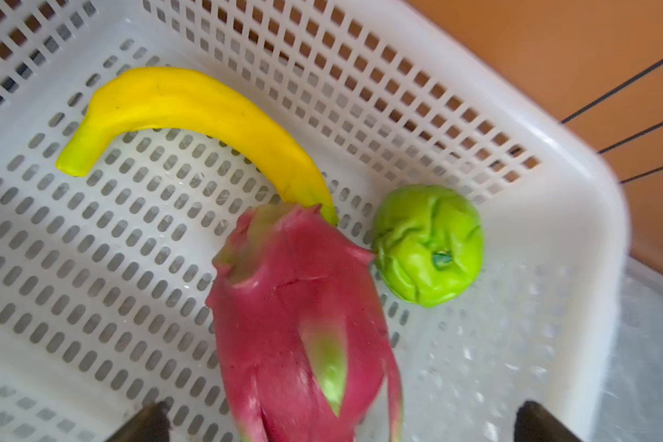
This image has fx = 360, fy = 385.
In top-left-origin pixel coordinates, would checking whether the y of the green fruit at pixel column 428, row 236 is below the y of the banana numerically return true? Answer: no
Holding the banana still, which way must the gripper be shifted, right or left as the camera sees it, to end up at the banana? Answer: left
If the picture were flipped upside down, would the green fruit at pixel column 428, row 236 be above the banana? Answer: yes
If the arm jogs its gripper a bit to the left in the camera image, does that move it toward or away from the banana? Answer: toward
